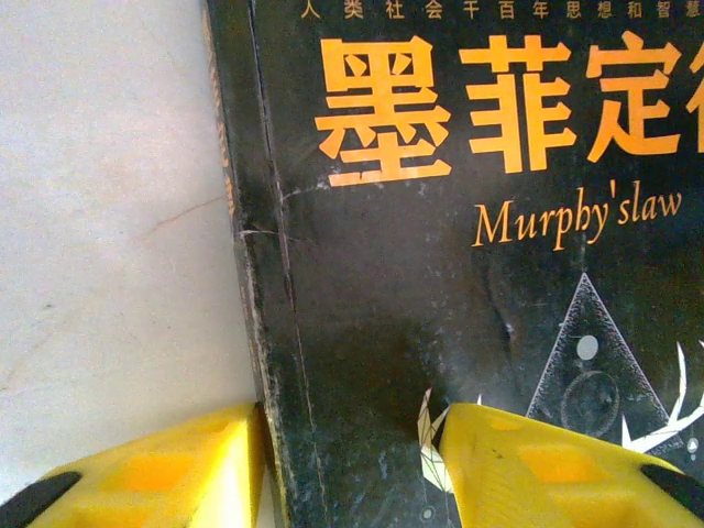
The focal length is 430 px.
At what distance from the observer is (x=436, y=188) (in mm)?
87

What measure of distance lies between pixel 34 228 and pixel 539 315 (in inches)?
4.07

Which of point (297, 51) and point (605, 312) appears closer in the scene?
point (297, 51)

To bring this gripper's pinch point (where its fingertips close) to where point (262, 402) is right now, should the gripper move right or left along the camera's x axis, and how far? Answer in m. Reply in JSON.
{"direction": "left", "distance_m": 0.020}

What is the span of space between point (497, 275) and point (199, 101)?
7.1 cm

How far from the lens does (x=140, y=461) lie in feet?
0.228

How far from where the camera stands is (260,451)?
0.088m

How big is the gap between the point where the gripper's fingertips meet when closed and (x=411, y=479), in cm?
1.7

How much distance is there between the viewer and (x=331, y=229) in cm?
8.2

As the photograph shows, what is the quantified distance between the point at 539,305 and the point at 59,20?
0.110m

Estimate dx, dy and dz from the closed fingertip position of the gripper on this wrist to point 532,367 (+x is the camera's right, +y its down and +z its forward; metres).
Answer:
(0.039, -0.011, 0.003)

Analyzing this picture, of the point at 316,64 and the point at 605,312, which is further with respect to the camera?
the point at 605,312

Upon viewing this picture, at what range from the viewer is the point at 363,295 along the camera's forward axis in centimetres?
8.5

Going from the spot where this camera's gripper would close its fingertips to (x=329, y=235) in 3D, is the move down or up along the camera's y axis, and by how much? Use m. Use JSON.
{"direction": "up", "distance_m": 0.040}

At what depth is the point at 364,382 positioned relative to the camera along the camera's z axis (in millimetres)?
86

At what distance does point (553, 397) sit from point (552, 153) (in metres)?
0.055

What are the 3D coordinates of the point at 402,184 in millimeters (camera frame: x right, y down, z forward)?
(10, -15, 85)

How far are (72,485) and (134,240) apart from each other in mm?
43

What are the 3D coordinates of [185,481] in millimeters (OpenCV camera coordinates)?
(-24, 32, 62)

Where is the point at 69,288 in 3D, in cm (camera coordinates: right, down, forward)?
(-5.4, 0.5, 8.2)

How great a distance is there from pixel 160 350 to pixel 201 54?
6.0 cm

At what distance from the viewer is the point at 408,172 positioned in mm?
85

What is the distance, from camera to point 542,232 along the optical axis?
9.4cm

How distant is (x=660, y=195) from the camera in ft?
0.337
